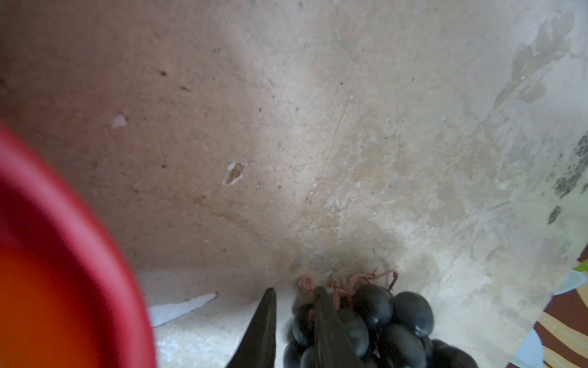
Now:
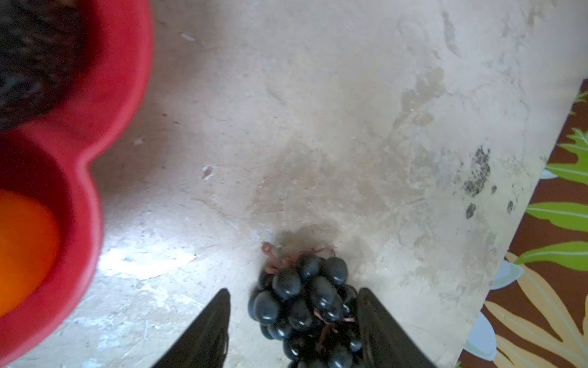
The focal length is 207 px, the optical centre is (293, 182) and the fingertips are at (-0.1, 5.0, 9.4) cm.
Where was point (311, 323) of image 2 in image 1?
out of view
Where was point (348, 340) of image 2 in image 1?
out of view
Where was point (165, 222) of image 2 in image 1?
[171, 250]
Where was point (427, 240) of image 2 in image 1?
[501, 252]
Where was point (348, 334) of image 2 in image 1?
out of view
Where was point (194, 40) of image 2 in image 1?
out of view
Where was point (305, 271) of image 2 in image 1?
[371, 315]
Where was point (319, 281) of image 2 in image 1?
[399, 337]
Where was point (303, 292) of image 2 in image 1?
[375, 351]
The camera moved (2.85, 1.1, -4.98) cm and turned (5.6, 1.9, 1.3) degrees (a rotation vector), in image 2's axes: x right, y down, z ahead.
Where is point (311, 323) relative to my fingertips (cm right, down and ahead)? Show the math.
In image 1: out of view, so can't triangulate
Depth ~ 13.4 cm
Right of the camera ~ 1.2 cm
Down from the camera ~ 8.5 cm
Offset = (right, down, depth) - fingertips = (1.2, 8.5, 13.4) - (-0.1, 5.0, 9.4) = (1.3, 3.5, 4.0) cm
Between the fingers? no
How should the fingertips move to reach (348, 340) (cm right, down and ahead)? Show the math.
In image 1: out of view, so can't triangulate
Depth ~ 14.1 cm
Right of the camera ~ 3.8 cm
Down from the camera ~ 10.0 cm
Offset = (right, down, depth) - fingertips = (3.8, 10.0, 14.1) - (-0.1, 5.0, 9.4) = (3.9, 5.0, 4.7) cm
Between the fingers? no
